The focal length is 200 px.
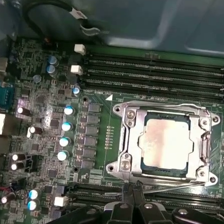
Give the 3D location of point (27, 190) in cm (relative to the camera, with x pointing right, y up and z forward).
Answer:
(-7.8, -7.2, 18.3)

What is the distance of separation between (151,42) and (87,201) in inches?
6.32

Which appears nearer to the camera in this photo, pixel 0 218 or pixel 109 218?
pixel 109 218

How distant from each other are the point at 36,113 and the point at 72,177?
2.74 inches

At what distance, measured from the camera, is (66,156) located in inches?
7.14

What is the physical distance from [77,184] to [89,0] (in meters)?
0.151

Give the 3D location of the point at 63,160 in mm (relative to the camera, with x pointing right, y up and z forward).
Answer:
(-43, -43, 179)

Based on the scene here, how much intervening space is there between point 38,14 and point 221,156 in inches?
8.05

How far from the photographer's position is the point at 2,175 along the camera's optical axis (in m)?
0.185

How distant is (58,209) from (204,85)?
0.174 metres

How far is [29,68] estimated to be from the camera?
202 millimetres

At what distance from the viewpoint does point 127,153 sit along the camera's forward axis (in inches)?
7.13

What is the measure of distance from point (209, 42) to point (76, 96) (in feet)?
0.438

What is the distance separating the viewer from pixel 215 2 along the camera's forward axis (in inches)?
5.08

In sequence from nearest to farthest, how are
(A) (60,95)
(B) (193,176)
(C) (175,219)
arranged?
(C) (175,219), (B) (193,176), (A) (60,95)

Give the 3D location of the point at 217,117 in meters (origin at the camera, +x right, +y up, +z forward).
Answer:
(0.101, -0.005, 0.187)

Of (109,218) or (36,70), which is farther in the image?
(36,70)

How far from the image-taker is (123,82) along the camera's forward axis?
0.642ft

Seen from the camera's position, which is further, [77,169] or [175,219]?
[77,169]

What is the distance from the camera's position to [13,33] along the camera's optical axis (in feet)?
0.537

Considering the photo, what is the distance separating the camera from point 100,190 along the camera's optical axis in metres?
0.178

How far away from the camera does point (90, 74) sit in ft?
0.633

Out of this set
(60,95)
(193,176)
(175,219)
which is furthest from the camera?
(60,95)
